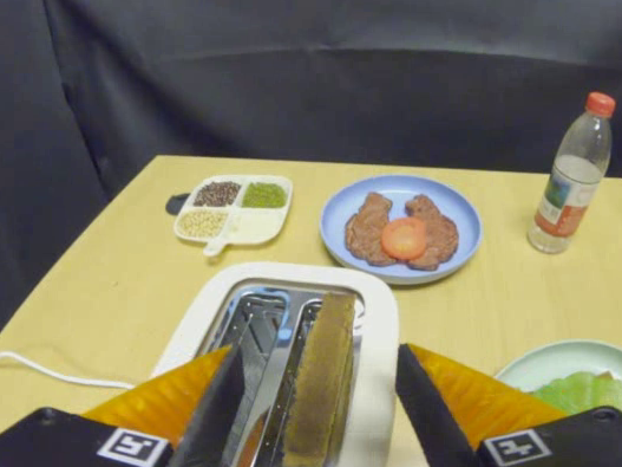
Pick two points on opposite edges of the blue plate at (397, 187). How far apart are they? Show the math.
Physical size ≈ 21.2 cm
Edges: (321, 229), (480, 229)
Apparent size = 480 − 321 = 159 px
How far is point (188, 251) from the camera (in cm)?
48.8
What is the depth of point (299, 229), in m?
0.52
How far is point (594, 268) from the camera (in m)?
0.40
